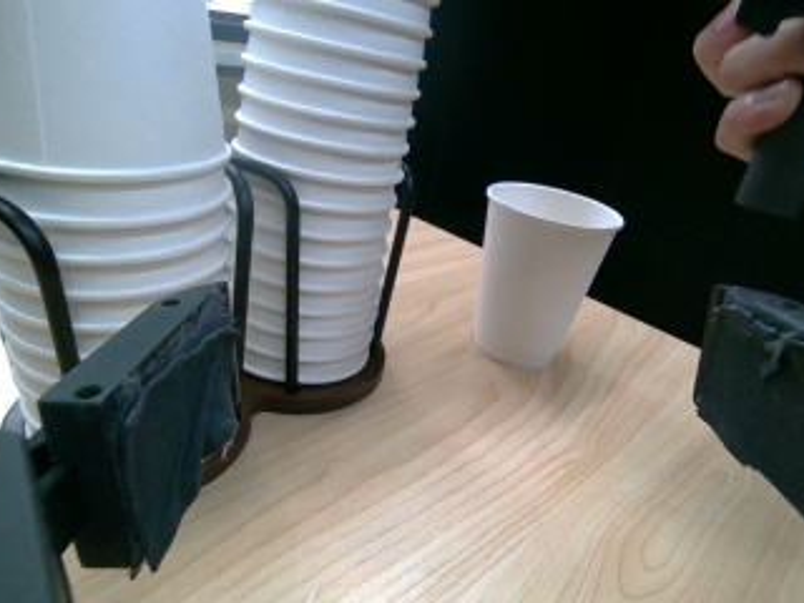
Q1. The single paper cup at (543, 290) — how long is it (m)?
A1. 0.130 meters

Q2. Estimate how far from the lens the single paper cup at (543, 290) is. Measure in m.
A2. 0.342 meters

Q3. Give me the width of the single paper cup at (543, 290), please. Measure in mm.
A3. 71 millimeters

